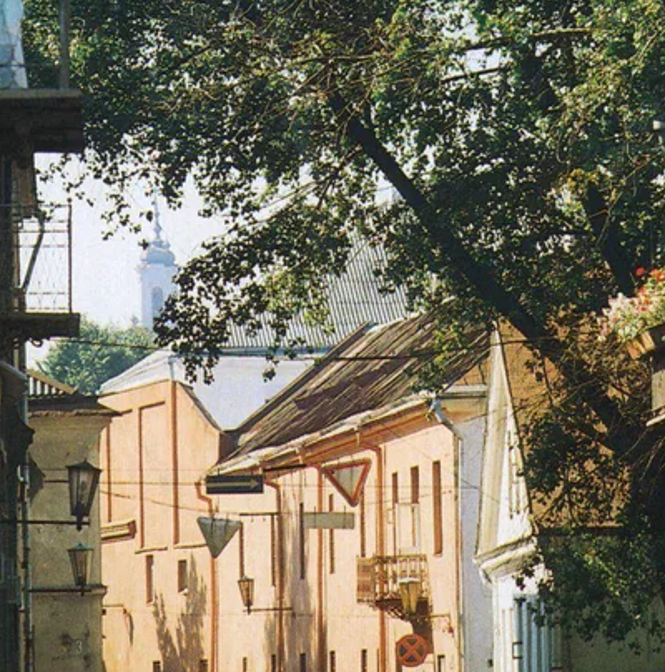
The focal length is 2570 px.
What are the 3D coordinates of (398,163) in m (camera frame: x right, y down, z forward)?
(0.86, -2.25, 33.61)

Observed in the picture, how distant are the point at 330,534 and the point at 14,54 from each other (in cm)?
3740

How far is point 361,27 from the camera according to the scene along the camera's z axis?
111 ft

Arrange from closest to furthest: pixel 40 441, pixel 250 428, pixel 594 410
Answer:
pixel 594 410 → pixel 40 441 → pixel 250 428

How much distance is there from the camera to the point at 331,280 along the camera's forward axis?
71.2 metres

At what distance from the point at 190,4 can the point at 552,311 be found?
6.46m

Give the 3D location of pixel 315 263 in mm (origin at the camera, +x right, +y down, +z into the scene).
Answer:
(-232, -961, 34148)

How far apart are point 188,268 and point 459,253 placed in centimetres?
423

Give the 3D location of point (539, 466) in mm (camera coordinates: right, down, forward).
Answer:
(2661, 1679, 32968)

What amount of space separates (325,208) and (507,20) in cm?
437

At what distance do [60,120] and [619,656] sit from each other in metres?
24.5

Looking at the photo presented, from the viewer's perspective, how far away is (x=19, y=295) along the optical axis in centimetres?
2601

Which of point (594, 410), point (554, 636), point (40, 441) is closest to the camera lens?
point (594, 410)

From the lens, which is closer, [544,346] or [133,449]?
[544,346]

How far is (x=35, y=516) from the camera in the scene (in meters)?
53.9

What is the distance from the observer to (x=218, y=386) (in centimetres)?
7103

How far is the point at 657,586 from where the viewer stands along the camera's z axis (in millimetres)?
33423

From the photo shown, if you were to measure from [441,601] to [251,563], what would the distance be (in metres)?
16.6

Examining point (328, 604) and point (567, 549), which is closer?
point (567, 549)

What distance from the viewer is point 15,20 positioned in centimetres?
1820

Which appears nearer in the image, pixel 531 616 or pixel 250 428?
pixel 531 616

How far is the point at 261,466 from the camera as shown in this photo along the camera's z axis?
5907 centimetres

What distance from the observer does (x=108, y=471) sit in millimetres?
73336
